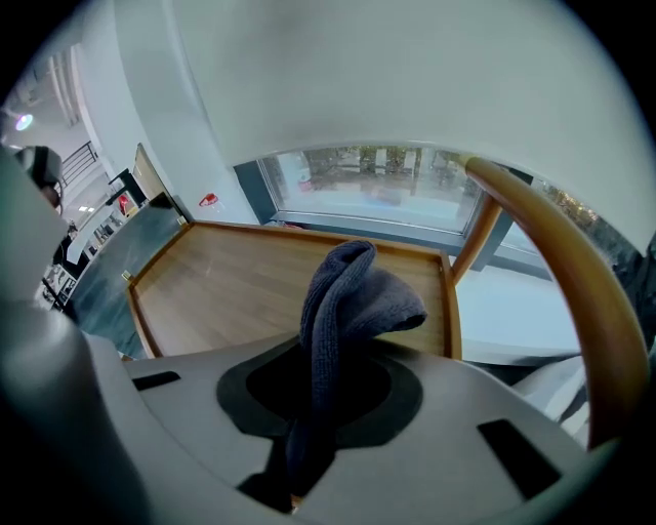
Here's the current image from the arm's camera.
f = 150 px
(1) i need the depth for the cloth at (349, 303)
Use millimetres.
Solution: 83 mm
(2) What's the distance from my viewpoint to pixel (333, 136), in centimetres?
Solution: 29.8 cm
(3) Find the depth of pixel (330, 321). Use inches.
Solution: 2.9 in
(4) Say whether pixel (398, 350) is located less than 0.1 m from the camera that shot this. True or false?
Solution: True
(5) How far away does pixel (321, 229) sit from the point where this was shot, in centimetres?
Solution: 66.5 cm
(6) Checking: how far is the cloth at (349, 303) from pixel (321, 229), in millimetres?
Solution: 601 mm
